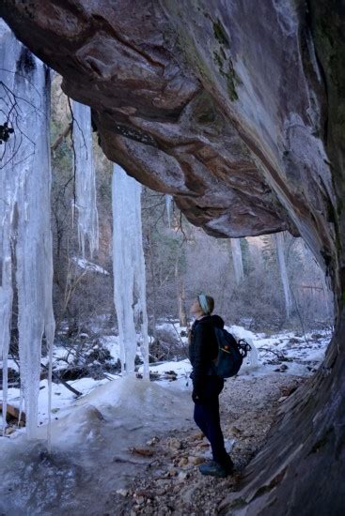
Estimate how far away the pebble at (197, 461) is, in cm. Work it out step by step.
Opposite edges: (188, 457), (204, 461)
Actual size ~ 13.2 cm
Size in the image = sqrt((204 - 188)**2 + (461 - 457)**2) = 16 px
Focal length ~ 380 px
Depth = focal length * actual size / size in the image = 380 * 13.2 / 16 = 313.5 cm
